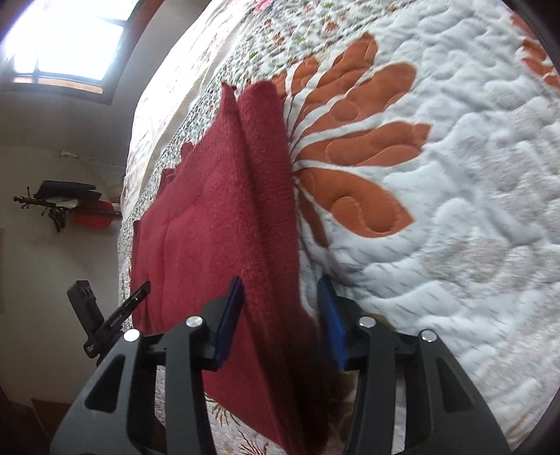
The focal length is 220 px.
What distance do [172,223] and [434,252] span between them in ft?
0.936

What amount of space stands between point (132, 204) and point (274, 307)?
821 mm

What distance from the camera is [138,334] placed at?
0.064 m

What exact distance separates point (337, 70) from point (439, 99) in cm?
7.2

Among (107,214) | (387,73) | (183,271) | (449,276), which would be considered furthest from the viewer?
(107,214)

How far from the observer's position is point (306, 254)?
0.117 meters

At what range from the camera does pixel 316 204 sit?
0.109 metres

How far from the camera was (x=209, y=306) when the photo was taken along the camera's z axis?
9.0 centimetres

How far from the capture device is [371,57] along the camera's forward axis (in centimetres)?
9.2

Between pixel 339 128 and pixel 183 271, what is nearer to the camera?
pixel 339 128

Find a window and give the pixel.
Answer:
(70, 35)

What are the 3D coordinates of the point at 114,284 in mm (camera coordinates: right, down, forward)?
(-1692, 540, 1674)

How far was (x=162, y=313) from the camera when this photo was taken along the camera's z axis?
0.257 meters

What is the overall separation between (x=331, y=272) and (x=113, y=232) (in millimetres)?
2517

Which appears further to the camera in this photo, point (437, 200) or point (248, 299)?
point (248, 299)

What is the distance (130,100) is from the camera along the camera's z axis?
137.1 cm

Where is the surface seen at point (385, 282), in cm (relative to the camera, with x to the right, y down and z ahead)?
(4.5, 2.2, 8.3)

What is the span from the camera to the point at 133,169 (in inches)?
28.99
